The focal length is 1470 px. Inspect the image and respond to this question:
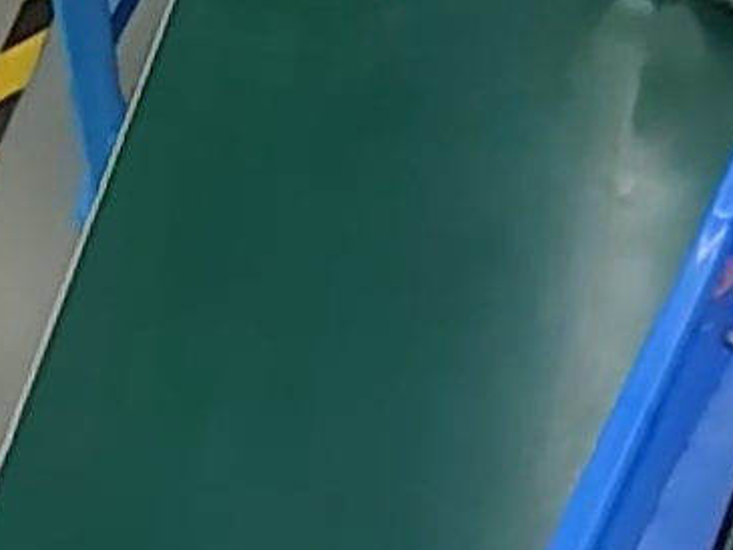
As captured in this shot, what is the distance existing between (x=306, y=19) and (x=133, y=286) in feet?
0.44

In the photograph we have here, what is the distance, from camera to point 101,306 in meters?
0.55

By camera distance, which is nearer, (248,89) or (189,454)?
(189,454)

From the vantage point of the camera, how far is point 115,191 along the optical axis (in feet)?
1.85

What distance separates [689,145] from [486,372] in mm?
125

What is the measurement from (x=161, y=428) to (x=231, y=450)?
27 millimetres

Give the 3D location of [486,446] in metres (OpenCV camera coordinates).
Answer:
(0.044, 0.063, 0.537)

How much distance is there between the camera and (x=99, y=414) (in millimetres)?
530

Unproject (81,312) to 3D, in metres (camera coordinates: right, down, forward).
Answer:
(-0.103, 0.014, 0.536)

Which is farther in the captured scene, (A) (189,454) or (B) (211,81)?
(B) (211,81)

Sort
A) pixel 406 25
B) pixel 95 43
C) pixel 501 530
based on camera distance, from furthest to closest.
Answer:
pixel 95 43 → pixel 406 25 → pixel 501 530

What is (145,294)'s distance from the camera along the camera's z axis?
0.56 m

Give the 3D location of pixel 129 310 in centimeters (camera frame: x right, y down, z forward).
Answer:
(-8.8, 1.3, 55.3)

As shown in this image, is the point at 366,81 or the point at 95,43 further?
the point at 95,43

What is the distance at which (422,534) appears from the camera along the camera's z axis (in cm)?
52.2

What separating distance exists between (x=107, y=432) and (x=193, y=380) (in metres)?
0.04

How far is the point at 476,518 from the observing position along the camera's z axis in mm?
527

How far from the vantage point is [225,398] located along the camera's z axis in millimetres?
552

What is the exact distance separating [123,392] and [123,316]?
3.0 cm

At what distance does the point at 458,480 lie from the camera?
537 millimetres

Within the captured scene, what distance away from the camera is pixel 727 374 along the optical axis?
1.620 ft

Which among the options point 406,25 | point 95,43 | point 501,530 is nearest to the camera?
point 501,530
